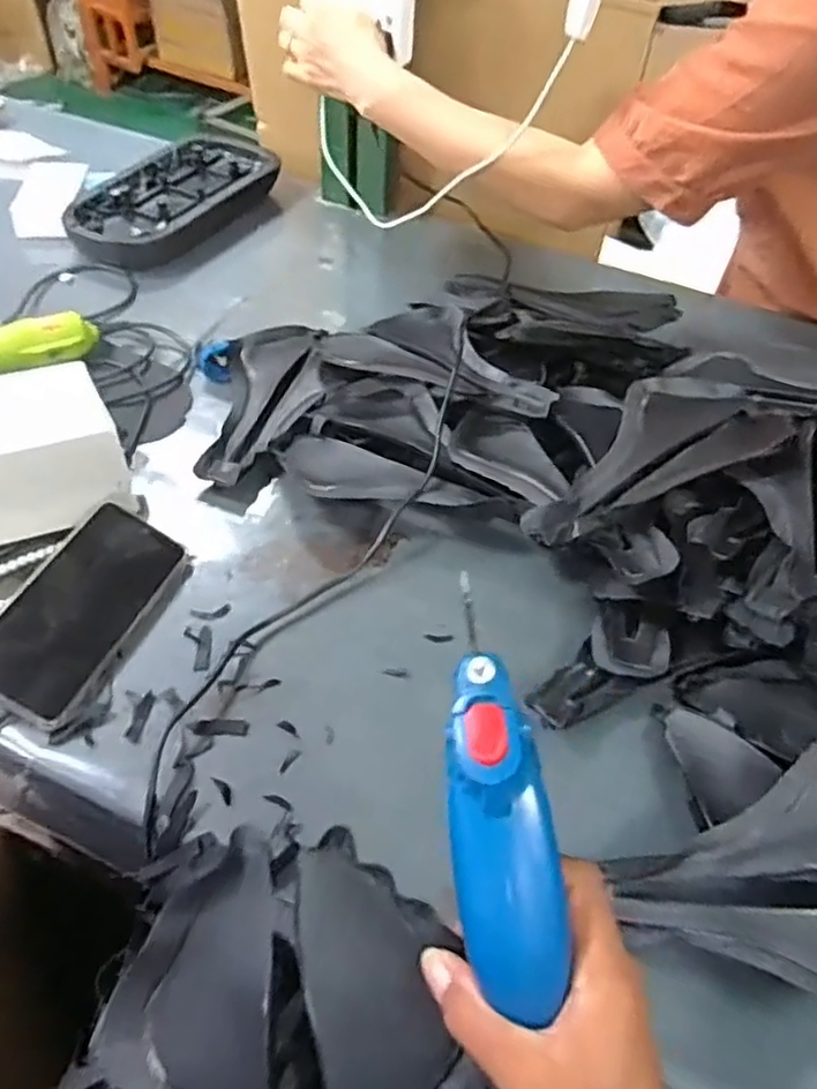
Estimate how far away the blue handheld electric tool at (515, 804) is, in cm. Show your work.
Edges: (461, 574), (535, 1029)
Physical size across the view ≈ 17.4 cm
Size in the image = √((535 − 461)² + (1029 − 574)²) = 461 px
Focal length ≈ 740 px
Depth = focal length × physical size ÷ size in the image = 740 × 17.4 ÷ 461 = 27.9 cm
